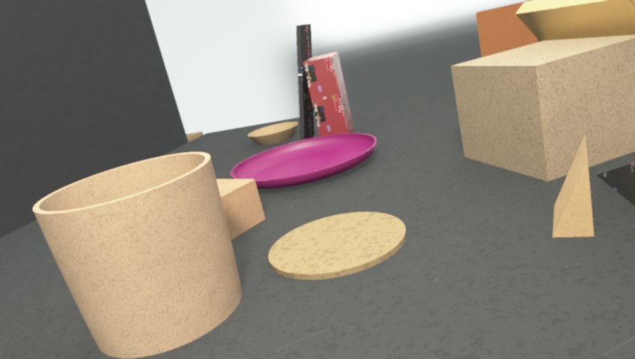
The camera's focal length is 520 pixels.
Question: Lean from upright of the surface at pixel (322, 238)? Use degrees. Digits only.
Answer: 90

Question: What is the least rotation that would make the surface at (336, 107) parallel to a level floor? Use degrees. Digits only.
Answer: 90

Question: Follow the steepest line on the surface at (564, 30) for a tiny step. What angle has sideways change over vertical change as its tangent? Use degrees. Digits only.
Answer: 37

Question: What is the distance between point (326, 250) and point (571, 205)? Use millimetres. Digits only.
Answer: 157

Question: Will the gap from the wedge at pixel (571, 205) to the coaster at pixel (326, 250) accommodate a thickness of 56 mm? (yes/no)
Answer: yes

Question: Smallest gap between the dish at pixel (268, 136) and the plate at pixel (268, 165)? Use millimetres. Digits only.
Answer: 110

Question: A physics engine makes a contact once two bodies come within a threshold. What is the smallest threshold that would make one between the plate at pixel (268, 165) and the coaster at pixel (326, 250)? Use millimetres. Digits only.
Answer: 94

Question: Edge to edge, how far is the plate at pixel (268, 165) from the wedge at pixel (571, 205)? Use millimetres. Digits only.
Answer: 214

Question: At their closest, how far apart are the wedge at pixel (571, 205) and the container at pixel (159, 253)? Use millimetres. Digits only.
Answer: 196

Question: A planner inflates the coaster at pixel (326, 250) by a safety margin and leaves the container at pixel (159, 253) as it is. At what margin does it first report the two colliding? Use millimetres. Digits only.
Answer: 25

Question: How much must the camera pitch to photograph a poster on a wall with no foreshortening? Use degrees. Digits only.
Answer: 16

